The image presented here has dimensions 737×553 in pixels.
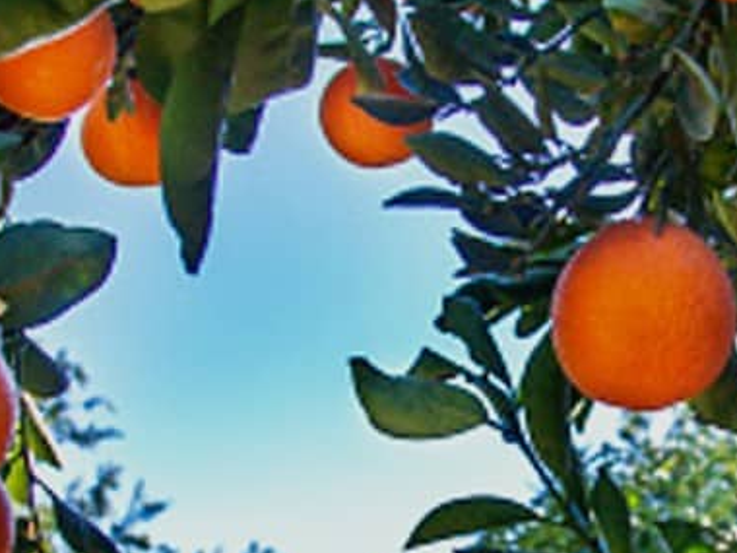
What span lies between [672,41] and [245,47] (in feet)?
0.97

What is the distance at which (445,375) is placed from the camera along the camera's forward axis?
1.20 meters

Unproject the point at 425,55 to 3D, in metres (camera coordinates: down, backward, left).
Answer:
(-0.16, -1.11, -0.04)

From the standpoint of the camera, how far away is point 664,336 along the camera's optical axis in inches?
38.1

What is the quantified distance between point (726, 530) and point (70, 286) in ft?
7.75

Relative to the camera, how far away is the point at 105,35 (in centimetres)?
107

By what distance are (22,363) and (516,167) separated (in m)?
0.40

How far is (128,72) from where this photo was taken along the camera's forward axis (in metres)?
1.20

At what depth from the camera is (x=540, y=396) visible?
3.86 feet

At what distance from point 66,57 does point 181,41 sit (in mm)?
171

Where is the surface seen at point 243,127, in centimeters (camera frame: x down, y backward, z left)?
(-11, -118, 9)

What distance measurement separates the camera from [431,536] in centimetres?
116

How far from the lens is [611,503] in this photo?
123cm

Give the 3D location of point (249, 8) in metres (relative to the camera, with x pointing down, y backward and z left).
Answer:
(-0.15, -0.90, 0.07)

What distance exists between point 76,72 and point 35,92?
0.10 ft

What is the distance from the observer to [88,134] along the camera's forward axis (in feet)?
4.28

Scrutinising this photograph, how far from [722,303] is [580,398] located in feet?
1.22

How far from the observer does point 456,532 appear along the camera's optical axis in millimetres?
1169
